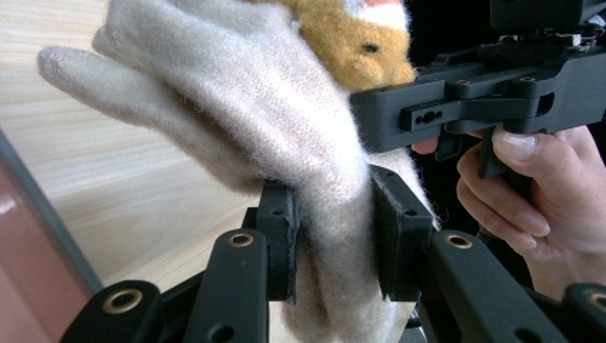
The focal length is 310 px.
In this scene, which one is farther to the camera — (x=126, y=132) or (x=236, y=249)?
(x=126, y=132)

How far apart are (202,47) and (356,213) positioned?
6.4cm

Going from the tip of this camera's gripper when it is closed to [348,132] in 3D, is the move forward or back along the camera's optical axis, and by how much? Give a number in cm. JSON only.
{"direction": "back", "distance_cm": 2.1}

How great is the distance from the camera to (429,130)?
129 millimetres

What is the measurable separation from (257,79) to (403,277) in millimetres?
63

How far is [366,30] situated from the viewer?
114 millimetres

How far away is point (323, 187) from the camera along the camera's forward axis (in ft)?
0.28

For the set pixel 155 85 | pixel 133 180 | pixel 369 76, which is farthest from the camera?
pixel 133 180

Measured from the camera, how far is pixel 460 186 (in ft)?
0.62

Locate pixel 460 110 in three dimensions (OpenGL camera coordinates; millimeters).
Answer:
(64, 25, -125)

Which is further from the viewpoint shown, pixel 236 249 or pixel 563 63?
pixel 563 63

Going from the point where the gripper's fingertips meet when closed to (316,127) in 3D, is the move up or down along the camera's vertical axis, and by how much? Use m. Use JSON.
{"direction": "up", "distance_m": 0.020}

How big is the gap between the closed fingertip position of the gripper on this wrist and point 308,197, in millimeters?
27

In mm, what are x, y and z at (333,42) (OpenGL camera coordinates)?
(11, 47, -113)

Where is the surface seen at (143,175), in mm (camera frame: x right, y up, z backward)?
(-134, -3, -260)

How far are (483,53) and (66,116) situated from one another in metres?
0.29

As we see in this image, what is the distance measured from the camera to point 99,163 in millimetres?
242

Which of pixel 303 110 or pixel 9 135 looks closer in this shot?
pixel 303 110

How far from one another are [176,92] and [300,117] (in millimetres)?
35

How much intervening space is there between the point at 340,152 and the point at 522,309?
0.178 ft

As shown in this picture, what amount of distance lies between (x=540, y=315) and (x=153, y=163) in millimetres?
282

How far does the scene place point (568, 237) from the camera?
16.7cm

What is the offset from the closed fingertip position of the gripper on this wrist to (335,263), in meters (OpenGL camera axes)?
(-0.001, -0.019, 0.026)

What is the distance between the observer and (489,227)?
182 mm

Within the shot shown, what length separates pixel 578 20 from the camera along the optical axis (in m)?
0.14

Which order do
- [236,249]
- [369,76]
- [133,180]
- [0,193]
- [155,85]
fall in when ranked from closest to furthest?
[236,249] → [155,85] → [369,76] → [0,193] → [133,180]

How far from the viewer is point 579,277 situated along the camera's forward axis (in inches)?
7.29
